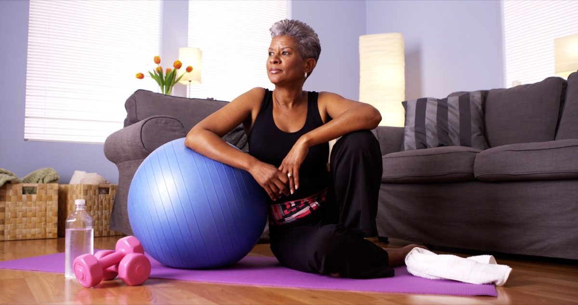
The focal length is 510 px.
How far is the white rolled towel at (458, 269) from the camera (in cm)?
165.4
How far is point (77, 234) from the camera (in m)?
1.813
